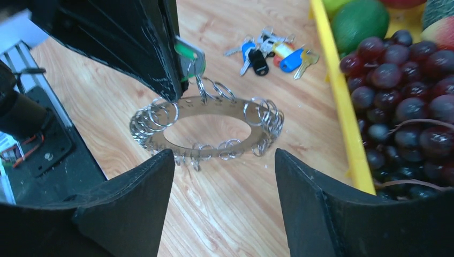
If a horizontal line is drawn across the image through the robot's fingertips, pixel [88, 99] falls above it.
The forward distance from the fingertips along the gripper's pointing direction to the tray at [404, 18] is 243mm.
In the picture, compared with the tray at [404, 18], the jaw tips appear lower.
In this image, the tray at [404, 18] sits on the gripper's right.
